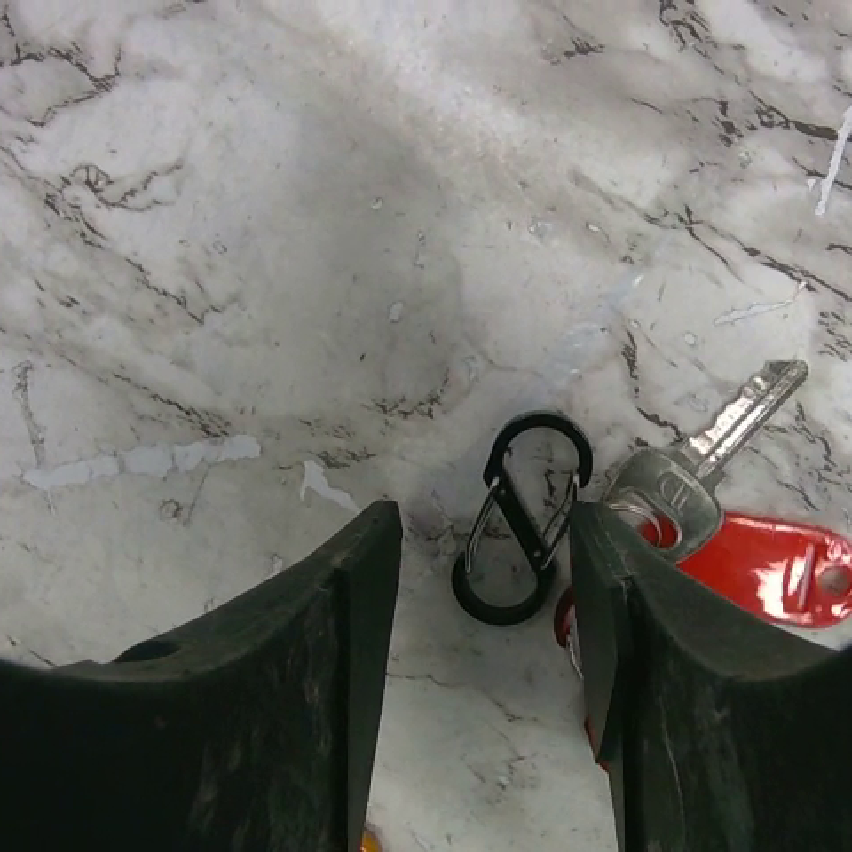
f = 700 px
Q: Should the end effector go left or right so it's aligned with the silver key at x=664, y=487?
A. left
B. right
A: B. right
